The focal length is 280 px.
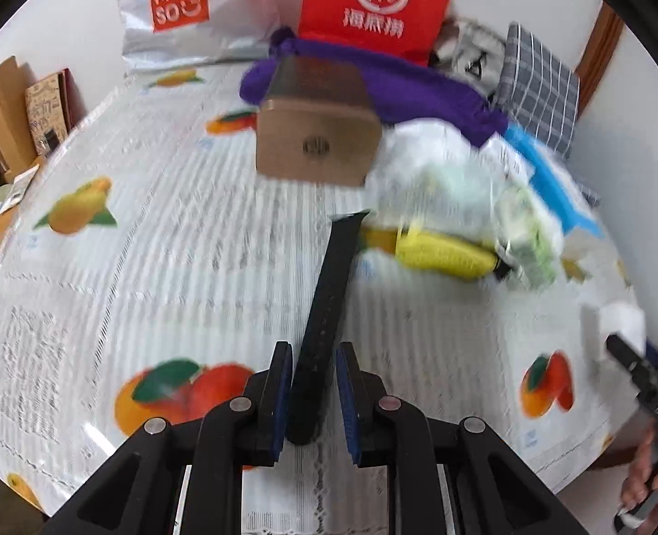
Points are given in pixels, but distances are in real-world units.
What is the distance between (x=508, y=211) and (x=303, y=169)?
0.495 ft

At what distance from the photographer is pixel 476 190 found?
0.177 meters

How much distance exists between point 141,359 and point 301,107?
170 mm

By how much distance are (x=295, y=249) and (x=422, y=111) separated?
22.0 centimetres

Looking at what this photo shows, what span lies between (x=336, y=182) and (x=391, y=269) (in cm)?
7.8

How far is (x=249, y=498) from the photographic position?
0.307 ft

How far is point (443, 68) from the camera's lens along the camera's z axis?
0.399 meters

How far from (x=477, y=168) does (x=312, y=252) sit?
0.139 metres

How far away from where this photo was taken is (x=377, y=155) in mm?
207

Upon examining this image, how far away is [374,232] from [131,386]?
0.573 feet

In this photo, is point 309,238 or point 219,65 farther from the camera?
point 219,65

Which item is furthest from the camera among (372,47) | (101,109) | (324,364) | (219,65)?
(372,47)

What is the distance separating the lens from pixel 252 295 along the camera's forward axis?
14.7 cm

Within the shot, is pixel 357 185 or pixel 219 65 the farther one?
pixel 219 65

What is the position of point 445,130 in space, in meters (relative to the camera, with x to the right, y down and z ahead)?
(0.104, -0.121, 0.213)

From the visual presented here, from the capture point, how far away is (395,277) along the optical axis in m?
0.172

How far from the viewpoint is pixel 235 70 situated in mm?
305

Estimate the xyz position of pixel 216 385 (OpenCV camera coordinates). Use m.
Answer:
(-0.054, 0.057, 0.119)

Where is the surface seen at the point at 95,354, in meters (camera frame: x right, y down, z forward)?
(-0.127, 0.046, 0.108)

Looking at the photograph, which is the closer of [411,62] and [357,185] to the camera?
[357,185]

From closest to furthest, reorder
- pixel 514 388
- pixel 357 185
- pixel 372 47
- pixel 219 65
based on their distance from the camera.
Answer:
pixel 514 388
pixel 357 185
pixel 219 65
pixel 372 47

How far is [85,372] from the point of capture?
101 mm

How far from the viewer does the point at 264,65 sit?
0.774ft
